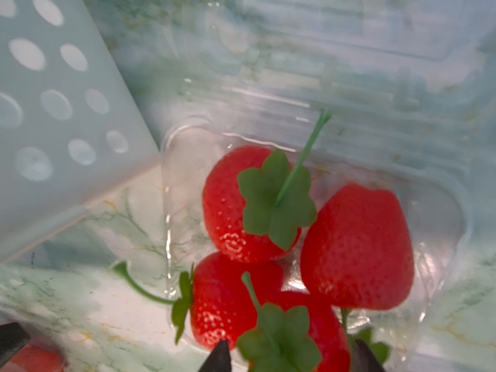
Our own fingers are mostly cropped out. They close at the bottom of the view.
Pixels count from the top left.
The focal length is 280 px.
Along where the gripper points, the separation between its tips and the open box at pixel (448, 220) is 3cm.
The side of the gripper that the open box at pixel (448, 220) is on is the right.
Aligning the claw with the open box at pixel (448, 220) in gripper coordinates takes 7cm right and 3cm up.
